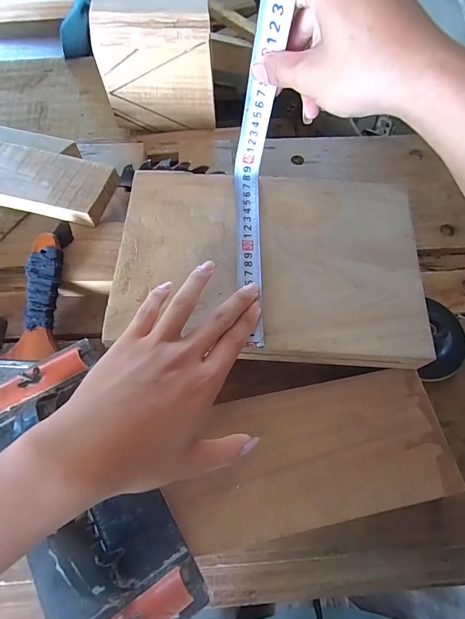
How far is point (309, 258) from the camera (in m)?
0.307
